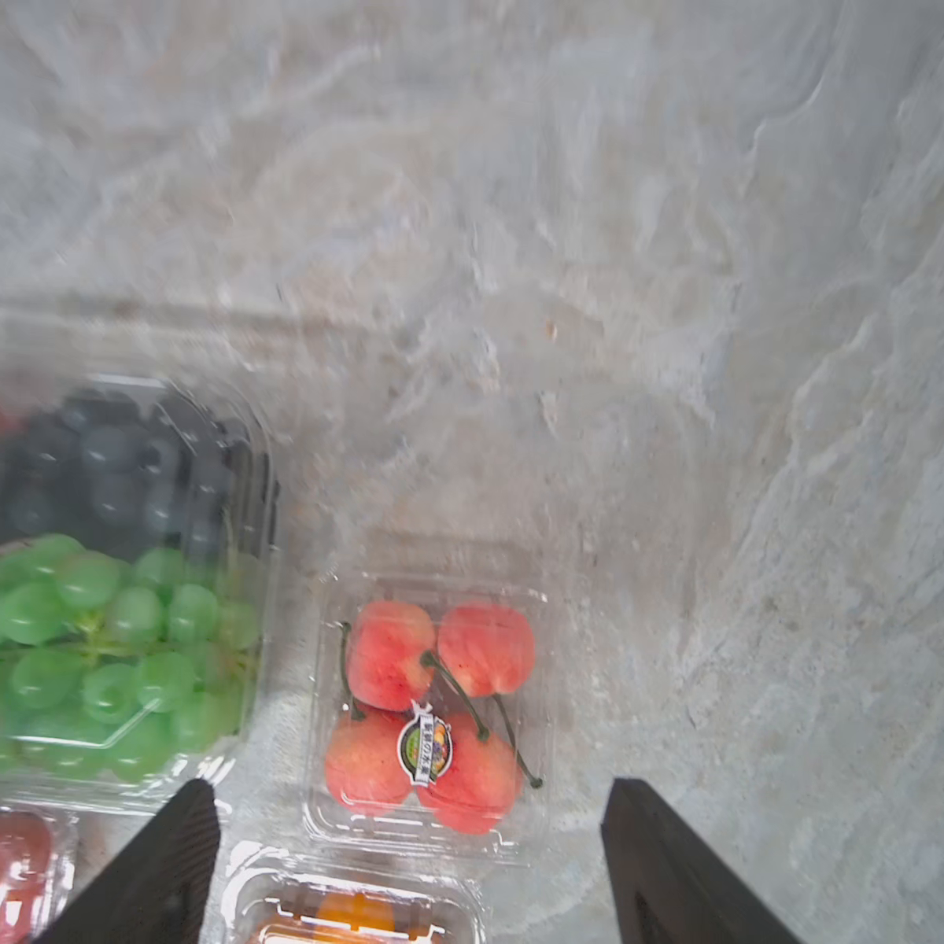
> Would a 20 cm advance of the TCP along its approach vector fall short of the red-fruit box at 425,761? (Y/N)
N
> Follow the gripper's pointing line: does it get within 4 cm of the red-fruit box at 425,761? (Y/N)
N
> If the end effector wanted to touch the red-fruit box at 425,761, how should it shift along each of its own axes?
right 0.5 cm / down 9.0 cm / forward 8.1 cm
